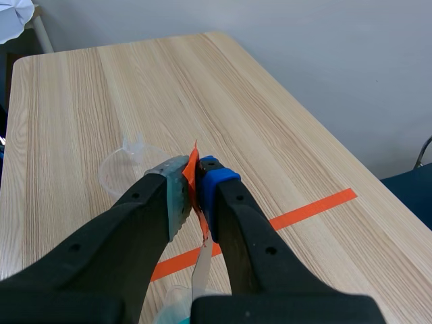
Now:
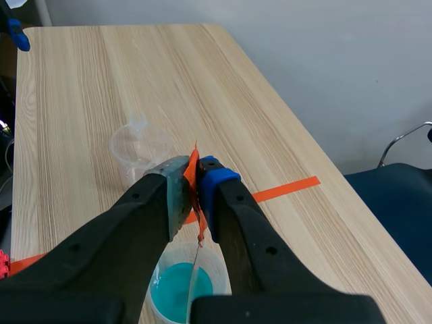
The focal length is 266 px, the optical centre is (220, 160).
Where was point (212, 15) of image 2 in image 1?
[213, 22]
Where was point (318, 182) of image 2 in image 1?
[355, 195]
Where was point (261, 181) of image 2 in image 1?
[285, 201]
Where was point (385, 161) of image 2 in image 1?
[423, 161]
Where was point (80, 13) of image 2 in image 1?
[79, 38]
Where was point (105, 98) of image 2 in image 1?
[102, 121]
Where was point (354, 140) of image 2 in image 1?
[383, 139]
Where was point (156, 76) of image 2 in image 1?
[157, 92]
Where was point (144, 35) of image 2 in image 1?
[142, 51]
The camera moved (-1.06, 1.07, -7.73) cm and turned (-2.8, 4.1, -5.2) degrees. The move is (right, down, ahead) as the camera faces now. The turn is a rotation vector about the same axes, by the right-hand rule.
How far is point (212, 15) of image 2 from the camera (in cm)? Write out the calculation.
In image 1: (213, 22)
Lens distortion: small
With the camera's turn undone = (213, 22) rotated by (2.8, -4.1, 5.2) degrees = (207, 4)
Shift in y = 4 - 15 = -11 px
Pixels from centre = 4 - 160 = -156 px
Depth = (focal length * move down - pixels from centre * move ahead) / shift = (266 * 1.07 - (-156) * (-7.73)) / (-11) = (284.62 - 1205.88) / (-11) = -921.26 / (-11) = 83.8 cm
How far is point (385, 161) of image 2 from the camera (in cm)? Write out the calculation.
In image 1: (423, 161)
Lens distortion: small
With the camera's turn undone = (423, 161) rotated by (2.8, -4.1, 5.2) degrees = (394, 165)
Shift in x = 394 - 385 = 9 px, too small to triangulate
Depth: about 123.0 cm
